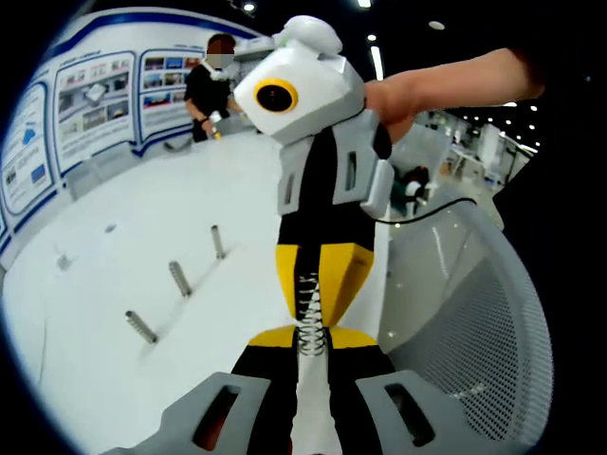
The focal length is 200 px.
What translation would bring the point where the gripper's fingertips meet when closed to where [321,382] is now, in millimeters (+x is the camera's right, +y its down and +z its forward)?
(11, 93, 45)

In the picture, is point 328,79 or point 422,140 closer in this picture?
point 328,79

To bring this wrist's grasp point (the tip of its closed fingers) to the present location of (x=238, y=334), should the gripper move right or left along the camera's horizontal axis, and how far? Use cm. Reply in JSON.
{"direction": "left", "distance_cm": 8.1}

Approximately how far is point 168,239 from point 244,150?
2.287 feet

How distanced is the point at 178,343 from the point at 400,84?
35.2 cm

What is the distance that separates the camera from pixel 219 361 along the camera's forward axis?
0.167 m

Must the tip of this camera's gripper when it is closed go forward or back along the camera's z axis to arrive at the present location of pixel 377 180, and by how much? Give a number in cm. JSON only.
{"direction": "back", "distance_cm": 1.8}

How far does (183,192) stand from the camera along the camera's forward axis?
47.8 cm

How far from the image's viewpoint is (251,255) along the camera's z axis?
0.308m

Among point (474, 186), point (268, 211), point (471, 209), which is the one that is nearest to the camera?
point (471, 209)

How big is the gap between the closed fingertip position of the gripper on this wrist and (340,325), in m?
0.121

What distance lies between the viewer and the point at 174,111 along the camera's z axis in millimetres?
1664

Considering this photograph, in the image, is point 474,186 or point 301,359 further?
point 474,186

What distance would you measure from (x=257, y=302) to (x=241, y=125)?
5.444ft

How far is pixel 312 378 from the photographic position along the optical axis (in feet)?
0.539

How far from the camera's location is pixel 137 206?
408 millimetres

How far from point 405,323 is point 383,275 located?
87 millimetres

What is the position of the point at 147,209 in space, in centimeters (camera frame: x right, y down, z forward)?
(-40.8, -5.6, 39.5)

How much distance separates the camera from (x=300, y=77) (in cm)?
8.6

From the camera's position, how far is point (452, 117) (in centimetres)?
386.2

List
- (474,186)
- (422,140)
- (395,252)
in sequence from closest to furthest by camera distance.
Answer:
1. (395,252)
2. (422,140)
3. (474,186)

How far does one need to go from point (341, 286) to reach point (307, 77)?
0.114 metres

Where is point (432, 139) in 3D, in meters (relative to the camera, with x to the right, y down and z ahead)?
(0.761, -0.557, 0.950)

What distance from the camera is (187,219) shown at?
375mm

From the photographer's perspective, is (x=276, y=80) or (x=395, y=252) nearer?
(x=276, y=80)

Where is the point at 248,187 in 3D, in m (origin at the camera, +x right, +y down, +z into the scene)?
(-0.159, -0.121, 0.520)

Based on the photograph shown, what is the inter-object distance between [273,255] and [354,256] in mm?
231
